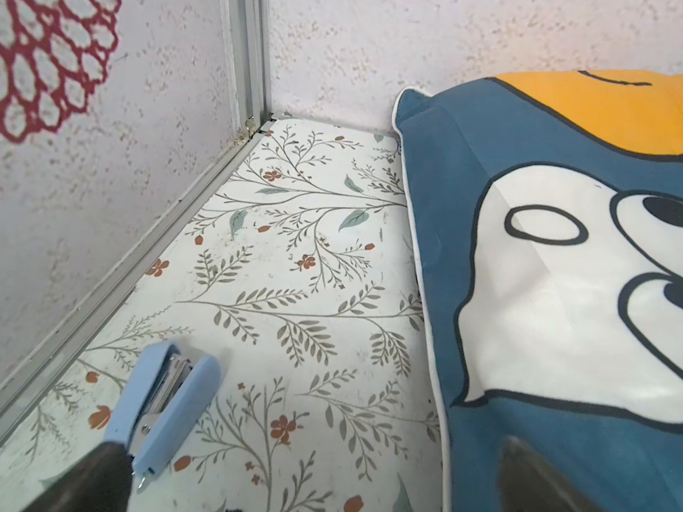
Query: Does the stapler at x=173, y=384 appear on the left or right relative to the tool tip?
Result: Left.
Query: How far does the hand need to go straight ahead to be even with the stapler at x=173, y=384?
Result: Approximately 8.5 centimeters.
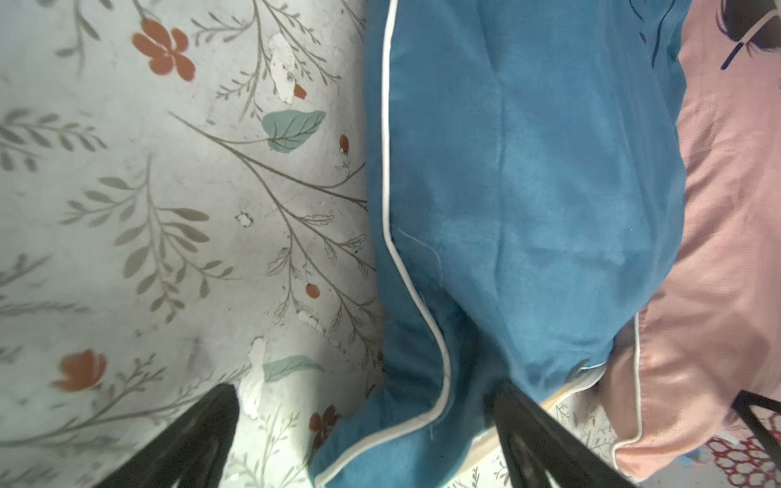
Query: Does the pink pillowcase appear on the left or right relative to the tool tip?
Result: Right.
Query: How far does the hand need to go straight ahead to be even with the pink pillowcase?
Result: Approximately 13.5 centimeters.
